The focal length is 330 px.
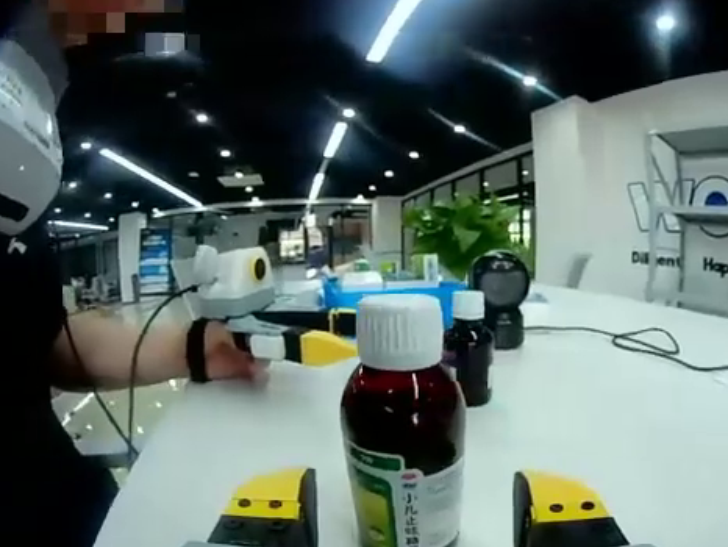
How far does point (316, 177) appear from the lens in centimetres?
622.5

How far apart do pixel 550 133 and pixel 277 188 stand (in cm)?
508.7

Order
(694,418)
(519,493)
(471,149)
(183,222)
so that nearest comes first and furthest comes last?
(519,493) < (694,418) < (471,149) < (183,222)

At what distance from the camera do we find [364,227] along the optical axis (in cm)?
625.7

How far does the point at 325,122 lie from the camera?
4216 mm

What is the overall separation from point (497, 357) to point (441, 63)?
324.9cm

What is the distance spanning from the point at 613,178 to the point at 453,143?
273.9 cm

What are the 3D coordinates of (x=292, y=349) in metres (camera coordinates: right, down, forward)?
(-0.062, 0.063, 0.275)

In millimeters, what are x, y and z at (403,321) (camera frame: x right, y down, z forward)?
(12, 15, 101)

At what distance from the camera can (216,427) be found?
240 mm

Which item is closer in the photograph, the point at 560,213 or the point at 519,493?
the point at 519,493

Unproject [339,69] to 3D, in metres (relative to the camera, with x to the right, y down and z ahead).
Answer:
(-0.344, -2.105, 2.946)

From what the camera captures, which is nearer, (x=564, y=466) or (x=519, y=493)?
(x=519, y=493)

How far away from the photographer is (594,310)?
0.659 meters

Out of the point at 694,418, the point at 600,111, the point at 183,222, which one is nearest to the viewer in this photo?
the point at 694,418

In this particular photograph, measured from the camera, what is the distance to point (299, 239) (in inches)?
248.85

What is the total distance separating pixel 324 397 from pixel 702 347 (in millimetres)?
570

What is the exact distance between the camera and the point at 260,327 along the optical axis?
296 mm

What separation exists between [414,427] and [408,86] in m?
3.828

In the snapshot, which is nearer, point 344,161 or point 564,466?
point 564,466

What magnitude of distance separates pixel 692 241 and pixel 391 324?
2.793 m

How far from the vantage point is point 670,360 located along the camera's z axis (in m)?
0.287

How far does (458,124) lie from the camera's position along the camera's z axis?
402.6cm
